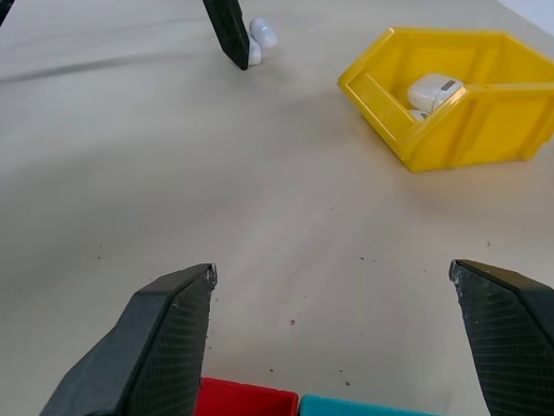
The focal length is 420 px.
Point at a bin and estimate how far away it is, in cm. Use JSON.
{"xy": [510, 106], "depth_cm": 32.6}
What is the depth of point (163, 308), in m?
0.07
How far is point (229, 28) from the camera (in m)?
0.39
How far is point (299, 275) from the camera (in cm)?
25.6
